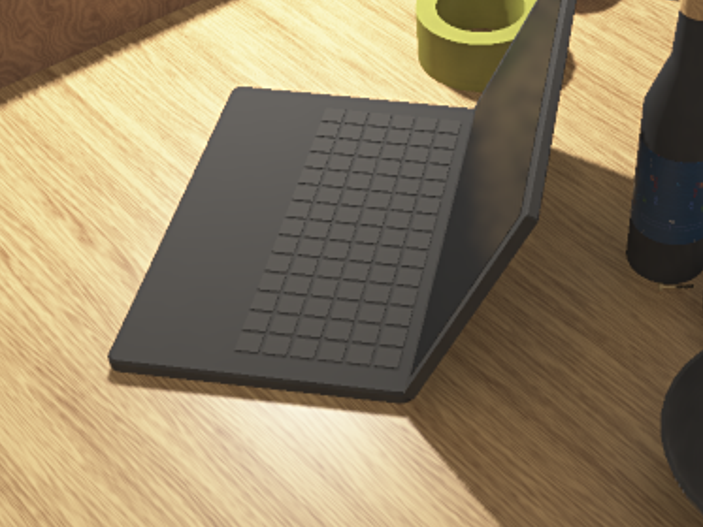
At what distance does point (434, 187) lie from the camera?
3.099 feet

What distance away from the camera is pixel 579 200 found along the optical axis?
0.941 meters

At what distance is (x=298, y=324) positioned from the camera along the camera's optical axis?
0.857 metres

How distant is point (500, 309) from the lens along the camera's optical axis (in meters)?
0.867

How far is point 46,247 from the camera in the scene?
3.110ft

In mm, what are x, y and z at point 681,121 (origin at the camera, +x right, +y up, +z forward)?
(210, 92, 772)

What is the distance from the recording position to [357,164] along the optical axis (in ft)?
3.181

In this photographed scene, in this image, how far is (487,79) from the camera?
1.036 m

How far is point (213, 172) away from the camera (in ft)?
3.204

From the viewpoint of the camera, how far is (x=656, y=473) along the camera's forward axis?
757 mm
